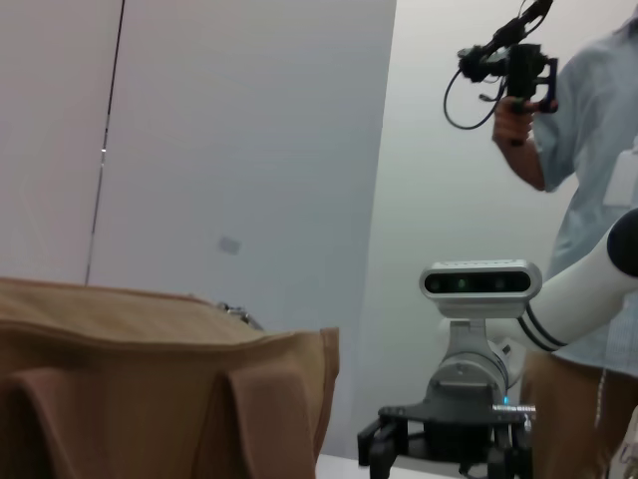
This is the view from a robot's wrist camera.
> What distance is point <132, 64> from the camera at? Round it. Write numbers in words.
thirty-six inches
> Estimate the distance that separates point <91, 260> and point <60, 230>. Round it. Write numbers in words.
four inches
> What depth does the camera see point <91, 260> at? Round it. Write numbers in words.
thirty-six inches
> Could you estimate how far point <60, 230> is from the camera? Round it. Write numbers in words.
thirty-two inches
